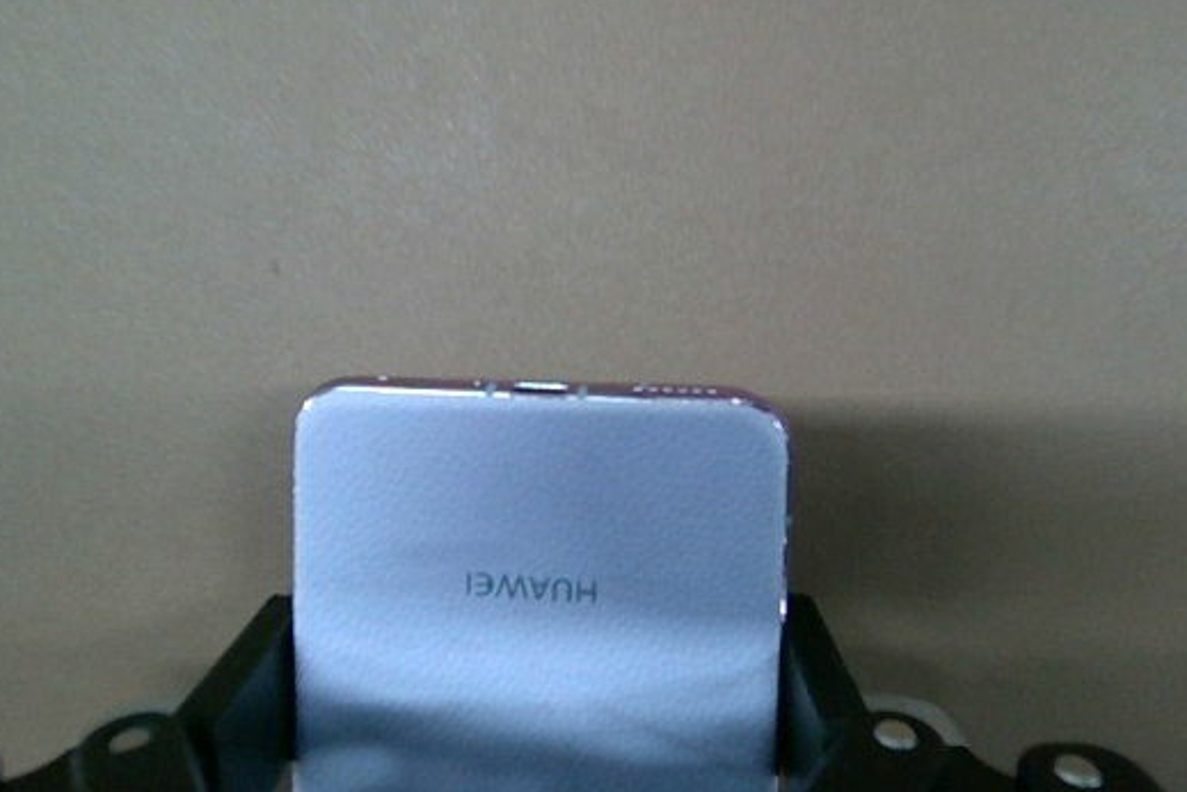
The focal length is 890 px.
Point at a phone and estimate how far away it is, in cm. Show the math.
Location: (538, 566)
Endpoints: (293, 604), (783, 604)
Size in pixels = 783 - 293 = 490 px
True size ≈ 6.9 cm
Distance from the camera = focal length * true size / size in pixels = 890 * 6.9 / 490 = 12.5 cm
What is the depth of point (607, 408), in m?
0.123
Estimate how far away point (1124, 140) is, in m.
0.156
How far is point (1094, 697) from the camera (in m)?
0.155
